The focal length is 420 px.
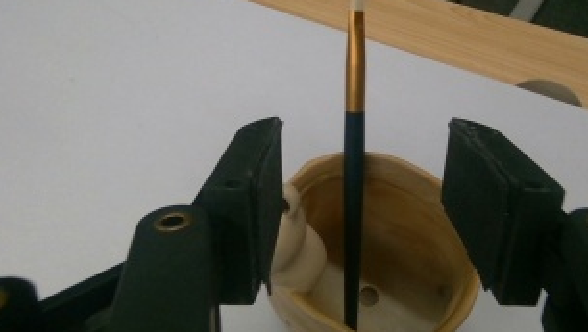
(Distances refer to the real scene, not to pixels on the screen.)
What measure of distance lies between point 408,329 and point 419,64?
18.5cm

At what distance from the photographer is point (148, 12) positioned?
0.38 meters

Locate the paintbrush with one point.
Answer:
[354,154]

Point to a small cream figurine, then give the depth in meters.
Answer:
[294,240], 0.127 meters

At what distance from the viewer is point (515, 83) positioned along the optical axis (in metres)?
0.29

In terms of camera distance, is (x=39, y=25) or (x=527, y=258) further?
(x=39, y=25)

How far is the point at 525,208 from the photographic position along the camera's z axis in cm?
7.1

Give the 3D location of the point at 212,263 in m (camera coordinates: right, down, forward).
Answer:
(-0.012, 0.015, 0.065)

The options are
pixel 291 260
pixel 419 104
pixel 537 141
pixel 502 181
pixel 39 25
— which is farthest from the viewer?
pixel 39 25

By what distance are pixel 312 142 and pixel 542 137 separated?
5.58 inches

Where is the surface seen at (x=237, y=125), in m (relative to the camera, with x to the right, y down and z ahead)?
(-0.037, -0.027, 0.286)

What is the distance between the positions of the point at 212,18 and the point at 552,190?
338mm

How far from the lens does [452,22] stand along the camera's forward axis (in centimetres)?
34.1

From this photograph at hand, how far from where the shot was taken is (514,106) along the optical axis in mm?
256

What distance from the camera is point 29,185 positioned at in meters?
0.28

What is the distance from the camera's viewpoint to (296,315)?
13.9cm

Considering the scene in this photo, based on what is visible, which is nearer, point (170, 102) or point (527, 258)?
point (527, 258)

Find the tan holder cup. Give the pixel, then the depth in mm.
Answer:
(377, 277), 197 mm

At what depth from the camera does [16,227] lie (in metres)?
0.27

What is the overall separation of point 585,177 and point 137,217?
25.9 centimetres
